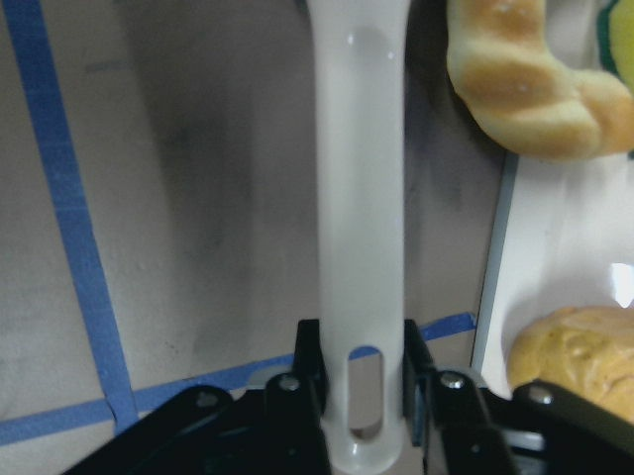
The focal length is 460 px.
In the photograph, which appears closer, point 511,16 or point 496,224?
point 511,16

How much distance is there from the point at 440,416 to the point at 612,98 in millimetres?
132

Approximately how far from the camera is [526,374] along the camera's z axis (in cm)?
21.6

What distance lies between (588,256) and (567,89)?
0.107 m

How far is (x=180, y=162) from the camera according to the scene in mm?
164

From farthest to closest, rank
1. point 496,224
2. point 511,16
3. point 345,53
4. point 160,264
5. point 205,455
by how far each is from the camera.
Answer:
point 496,224 > point 160,264 > point 511,16 > point 345,53 > point 205,455

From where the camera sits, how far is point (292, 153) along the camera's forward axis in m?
0.175

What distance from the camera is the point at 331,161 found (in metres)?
0.126

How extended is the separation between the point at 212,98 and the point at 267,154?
28 mm

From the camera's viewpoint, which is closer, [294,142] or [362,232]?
[362,232]

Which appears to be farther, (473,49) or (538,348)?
(538,348)

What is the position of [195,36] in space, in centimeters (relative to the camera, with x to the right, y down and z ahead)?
(-4.4, -6.7, 15.6)

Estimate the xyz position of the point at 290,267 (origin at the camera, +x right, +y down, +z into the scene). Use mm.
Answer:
(-14, 13, 186)

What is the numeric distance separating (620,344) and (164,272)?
0.188 meters

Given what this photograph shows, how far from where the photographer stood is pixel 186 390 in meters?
0.106

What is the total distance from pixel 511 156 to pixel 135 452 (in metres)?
0.180

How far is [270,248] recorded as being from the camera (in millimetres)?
181

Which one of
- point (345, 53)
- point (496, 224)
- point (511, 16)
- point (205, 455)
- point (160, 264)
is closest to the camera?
point (205, 455)

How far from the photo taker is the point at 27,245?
0.510 feet

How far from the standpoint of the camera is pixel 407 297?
0.204 metres

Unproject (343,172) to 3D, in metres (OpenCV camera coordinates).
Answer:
(0.005, -0.017, 0.125)

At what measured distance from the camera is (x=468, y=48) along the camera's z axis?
0.152m

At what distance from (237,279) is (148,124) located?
0.065m
